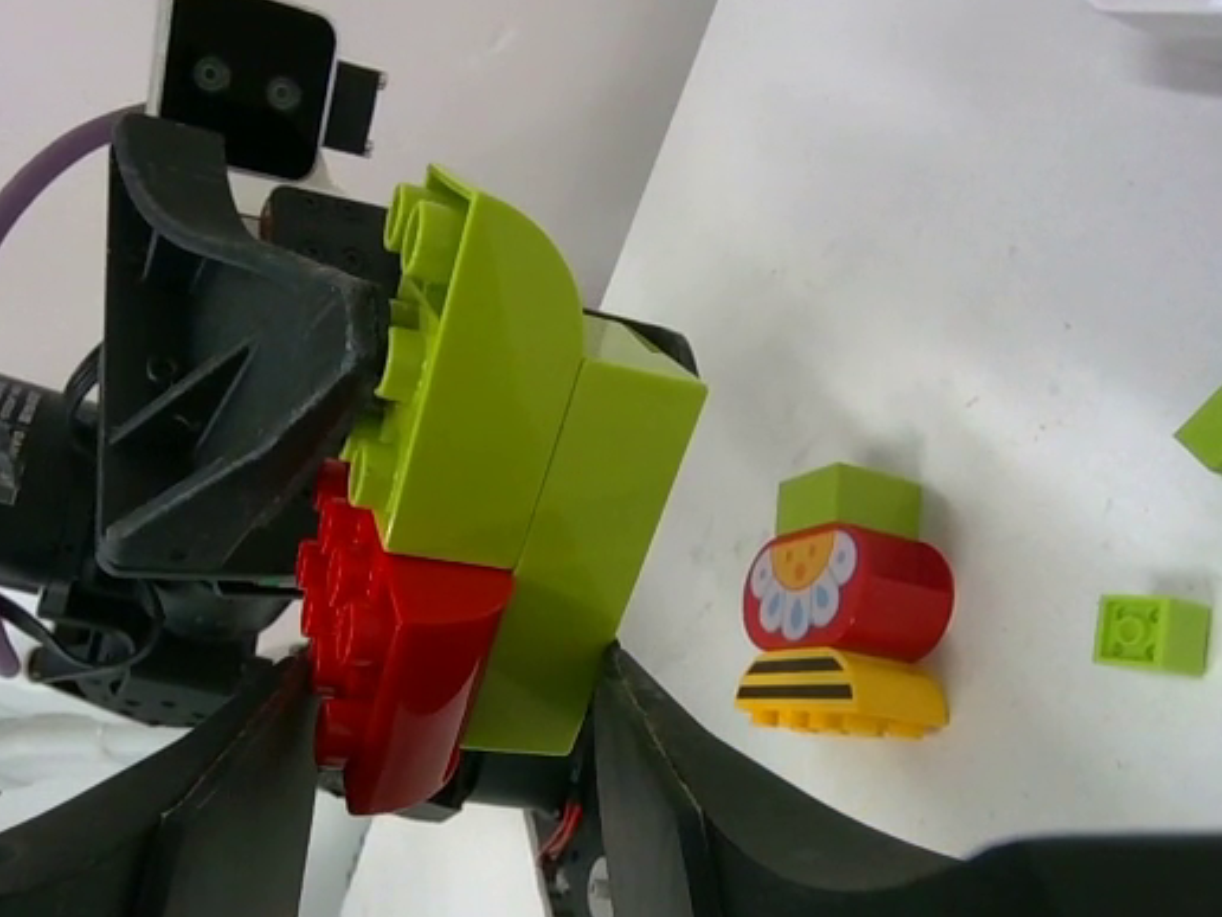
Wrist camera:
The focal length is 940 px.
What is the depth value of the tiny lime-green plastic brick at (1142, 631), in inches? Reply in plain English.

The tiny lime-green plastic brick at (1142, 631) lies at roughly 7.9 in from the camera.

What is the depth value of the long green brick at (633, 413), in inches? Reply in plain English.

The long green brick at (633, 413) lies at roughly 5.0 in from the camera.

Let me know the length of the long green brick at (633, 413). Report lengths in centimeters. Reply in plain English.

The actual length of the long green brick at (633, 413) is close to 6.5 cm.

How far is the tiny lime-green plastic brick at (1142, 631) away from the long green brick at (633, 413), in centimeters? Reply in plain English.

The estimated distance from the long green brick at (633, 413) to the tiny lime-green plastic brick at (1142, 631) is 14.5 cm.

